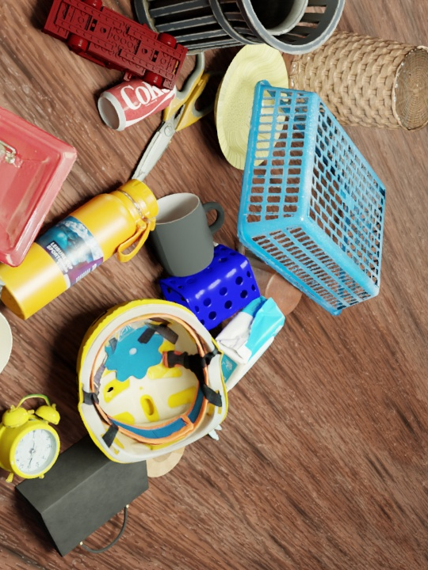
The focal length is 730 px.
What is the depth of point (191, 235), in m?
1.006
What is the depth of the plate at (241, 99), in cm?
107.2
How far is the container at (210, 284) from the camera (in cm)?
107.4
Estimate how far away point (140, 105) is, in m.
0.923
